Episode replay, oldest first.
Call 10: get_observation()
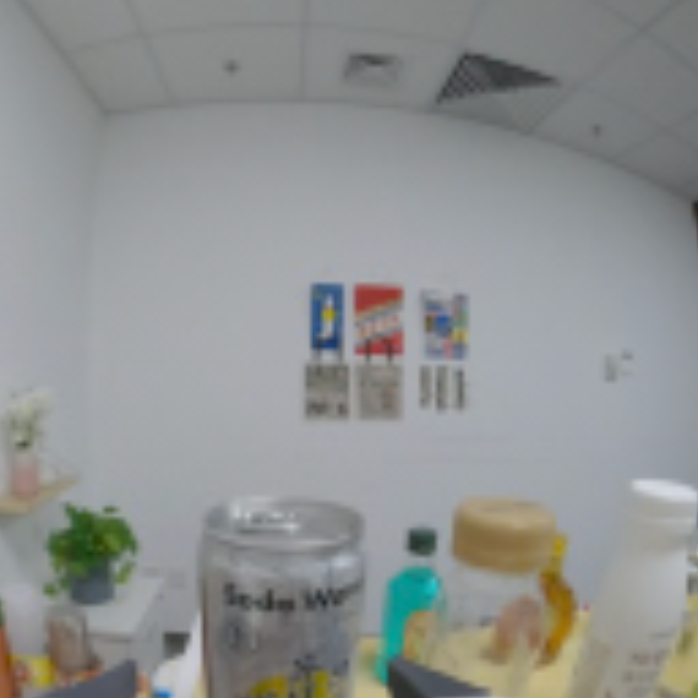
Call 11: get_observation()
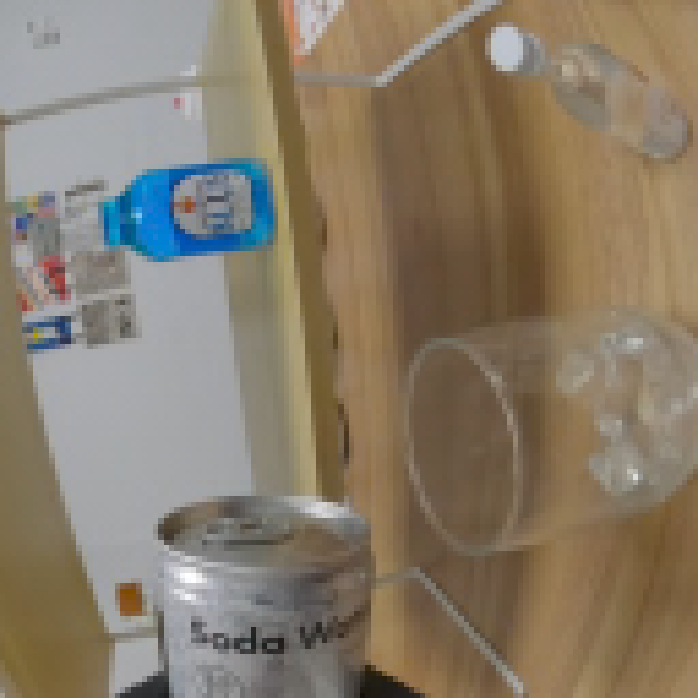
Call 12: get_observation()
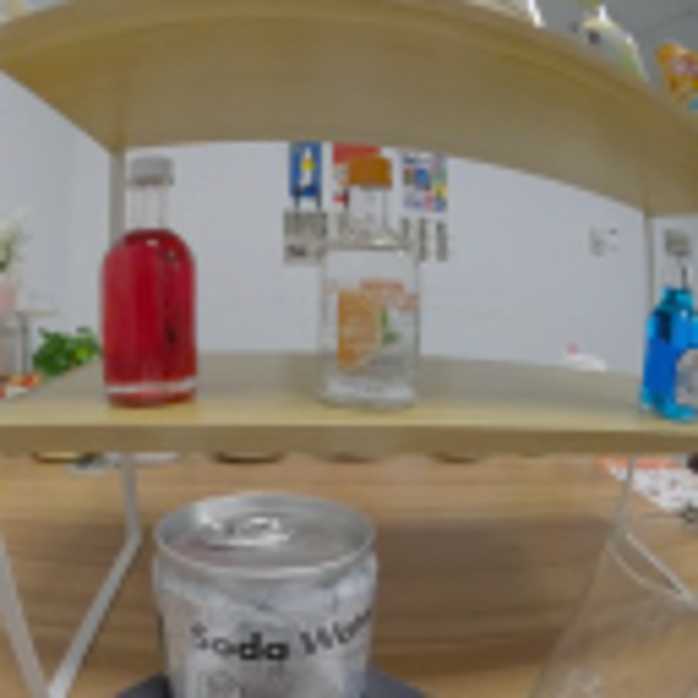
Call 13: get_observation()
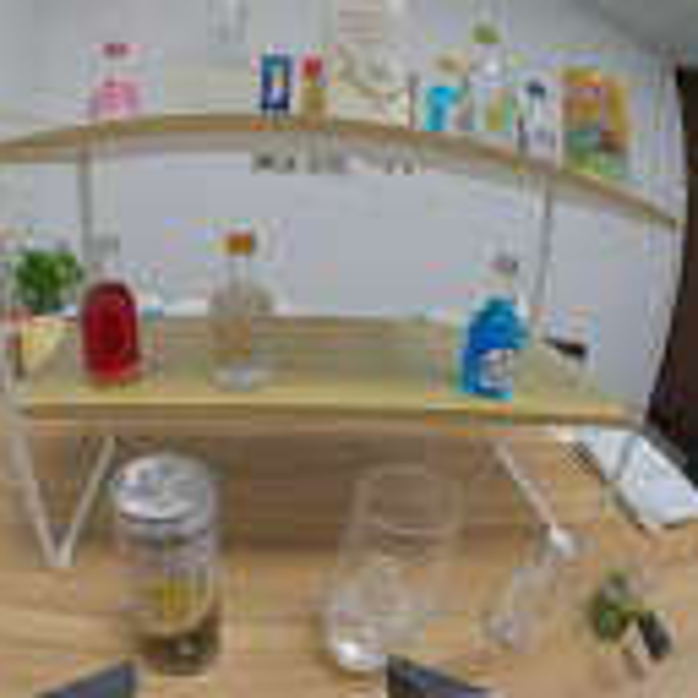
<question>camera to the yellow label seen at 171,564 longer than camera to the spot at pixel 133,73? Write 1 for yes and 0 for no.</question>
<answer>0</answer>
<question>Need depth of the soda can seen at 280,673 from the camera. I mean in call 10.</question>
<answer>It's 114 mm away.</answer>
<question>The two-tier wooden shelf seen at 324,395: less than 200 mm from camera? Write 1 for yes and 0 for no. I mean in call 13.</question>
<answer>0</answer>
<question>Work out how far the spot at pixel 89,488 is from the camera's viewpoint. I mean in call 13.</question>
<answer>It's about 404 mm away.</answer>
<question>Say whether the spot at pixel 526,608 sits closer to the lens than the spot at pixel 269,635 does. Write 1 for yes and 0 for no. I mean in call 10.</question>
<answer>0</answer>
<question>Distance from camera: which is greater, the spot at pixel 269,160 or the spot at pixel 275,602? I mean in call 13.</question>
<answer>My answer is the spot at pixel 269,160.</answer>
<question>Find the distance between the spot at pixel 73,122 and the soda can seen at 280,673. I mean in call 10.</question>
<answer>They're about 2061 mm apart.</answer>
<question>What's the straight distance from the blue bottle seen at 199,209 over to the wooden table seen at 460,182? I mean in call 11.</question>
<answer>Approximately 215 mm.</answer>
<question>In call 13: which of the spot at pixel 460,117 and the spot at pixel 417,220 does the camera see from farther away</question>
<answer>The spot at pixel 417,220, I'd say.</answer>
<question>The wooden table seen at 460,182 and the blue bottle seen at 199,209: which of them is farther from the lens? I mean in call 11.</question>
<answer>That's the wooden table.</answer>
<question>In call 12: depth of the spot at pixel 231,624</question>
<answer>Around 74 mm.</answer>
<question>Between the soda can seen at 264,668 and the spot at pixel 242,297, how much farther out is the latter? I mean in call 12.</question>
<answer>Something like 1867 mm.</answer>
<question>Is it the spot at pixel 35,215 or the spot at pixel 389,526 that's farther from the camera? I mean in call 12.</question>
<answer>Looks like the spot at pixel 35,215.</answer>
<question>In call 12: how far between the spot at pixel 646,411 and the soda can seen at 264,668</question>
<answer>Best guess: 231 mm.</answer>
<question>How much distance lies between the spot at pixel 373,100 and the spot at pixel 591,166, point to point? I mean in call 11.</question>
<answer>I'd say 261 mm.</answer>
